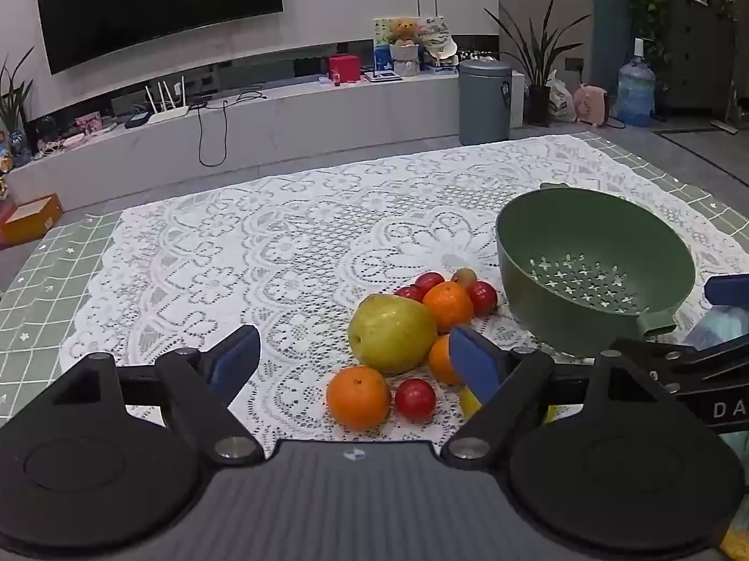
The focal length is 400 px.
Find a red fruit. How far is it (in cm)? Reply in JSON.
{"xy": [415, 394], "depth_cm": 26.7}
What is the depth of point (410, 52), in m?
1.80
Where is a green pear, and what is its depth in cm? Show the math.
Position in the image: (391, 329)
Opposite edges: (353, 316), (429, 350)
Apparent span = sqrt((429 - 353)^2 + (350 - 316)^2) = 83 px
True span: about 6.3 cm
Distance from the camera = focal length * true span / apparent span = 400 * 6.3 / 83 = 30.4 cm
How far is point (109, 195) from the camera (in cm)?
168.7
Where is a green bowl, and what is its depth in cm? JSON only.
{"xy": [593, 271], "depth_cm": 38.3}
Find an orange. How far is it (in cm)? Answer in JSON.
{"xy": [358, 394], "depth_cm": 25.9}
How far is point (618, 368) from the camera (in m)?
0.08
